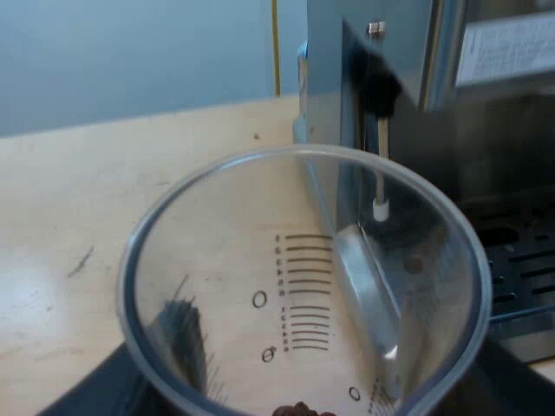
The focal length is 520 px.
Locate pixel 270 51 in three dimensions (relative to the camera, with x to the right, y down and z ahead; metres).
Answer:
(-0.031, -0.363, 1.129)

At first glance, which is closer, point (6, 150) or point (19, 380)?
point (19, 380)

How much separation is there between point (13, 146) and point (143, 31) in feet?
1.636

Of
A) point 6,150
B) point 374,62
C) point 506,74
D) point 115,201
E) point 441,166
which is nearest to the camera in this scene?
point 506,74

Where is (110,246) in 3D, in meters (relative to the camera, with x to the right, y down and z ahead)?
(-0.166, 0.024, 0.505)

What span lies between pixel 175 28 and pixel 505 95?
0.929m

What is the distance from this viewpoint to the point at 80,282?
0.476 metres

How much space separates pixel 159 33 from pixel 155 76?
93mm

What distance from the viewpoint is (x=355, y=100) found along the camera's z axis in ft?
1.165

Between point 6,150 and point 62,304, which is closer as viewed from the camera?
point 62,304

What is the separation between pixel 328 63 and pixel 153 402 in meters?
0.335

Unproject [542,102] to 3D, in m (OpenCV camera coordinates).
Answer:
(0.189, -0.087, 0.389)

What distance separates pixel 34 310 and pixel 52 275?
39 millimetres

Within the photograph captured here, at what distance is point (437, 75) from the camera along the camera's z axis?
22.7cm

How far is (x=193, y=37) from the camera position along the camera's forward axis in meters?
1.070

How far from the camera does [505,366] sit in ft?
0.275

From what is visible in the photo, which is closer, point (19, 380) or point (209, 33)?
point (19, 380)

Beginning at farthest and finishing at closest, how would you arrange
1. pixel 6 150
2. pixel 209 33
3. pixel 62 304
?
1. pixel 209 33
2. pixel 6 150
3. pixel 62 304

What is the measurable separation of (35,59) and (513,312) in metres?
0.993

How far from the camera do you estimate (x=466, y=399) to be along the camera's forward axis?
0.083m

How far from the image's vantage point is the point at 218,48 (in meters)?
1.098

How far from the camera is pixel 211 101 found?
1177 mm

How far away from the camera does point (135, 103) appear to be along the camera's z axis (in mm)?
1138
